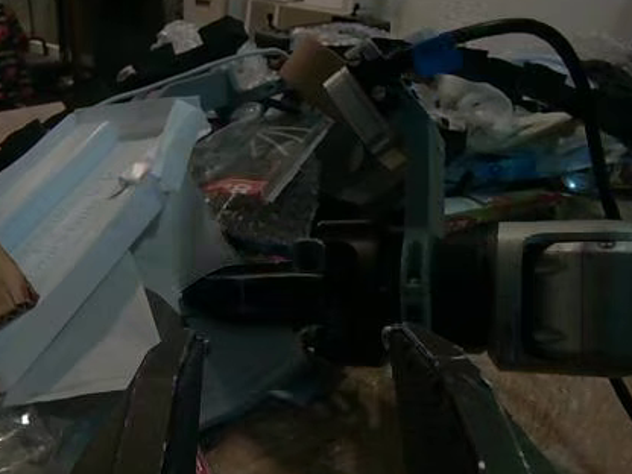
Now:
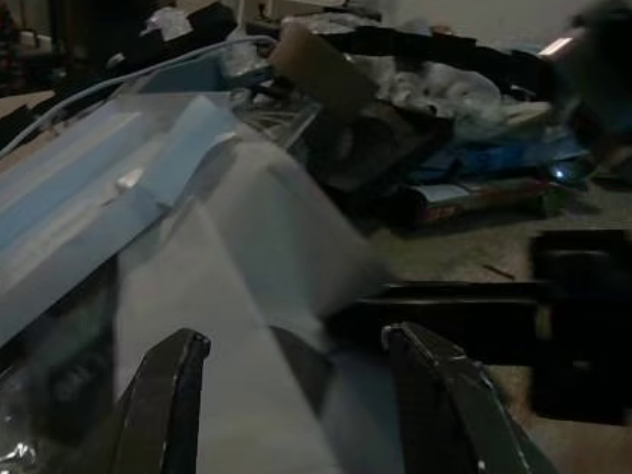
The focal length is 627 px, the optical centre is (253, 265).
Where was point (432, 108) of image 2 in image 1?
[444, 120]
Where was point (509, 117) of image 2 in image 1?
[522, 129]
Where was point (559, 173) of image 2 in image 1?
[572, 185]
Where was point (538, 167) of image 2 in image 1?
[551, 179]
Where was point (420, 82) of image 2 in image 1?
[431, 94]
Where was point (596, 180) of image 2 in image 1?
[608, 190]
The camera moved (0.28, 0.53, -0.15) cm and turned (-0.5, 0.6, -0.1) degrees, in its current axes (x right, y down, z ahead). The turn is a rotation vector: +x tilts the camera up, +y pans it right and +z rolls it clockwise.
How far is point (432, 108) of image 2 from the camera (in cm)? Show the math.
Match in image 1: (444, 120)
Lens distortion: small
With the camera's turn undone = (444, 120) rotated by (0.5, -0.6, 0.1) degrees = (437, 115)
Parallax in y = 115 - 108 = 7 px, too small to triangulate
Estimated depth ≈ 45.3 cm
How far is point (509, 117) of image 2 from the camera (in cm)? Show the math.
Match in image 1: (522, 129)
Lens distortion: small
With the camera's turn undone = (522, 129) rotated by (0.5, -0.6, 0.1) degrees = (515, 124)
Parallax in y = 124 - 117 = 7 px, too small to triangulate
Estimated depth ≈ 47.9 cm
